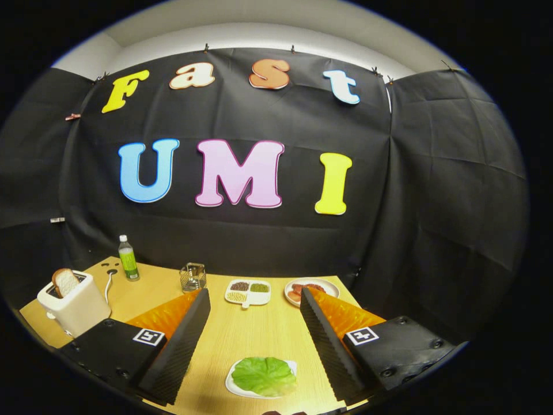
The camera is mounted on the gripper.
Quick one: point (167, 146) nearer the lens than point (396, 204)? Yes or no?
yes
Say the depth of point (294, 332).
about 40.0 cm
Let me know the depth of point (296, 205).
about 80.2 cm
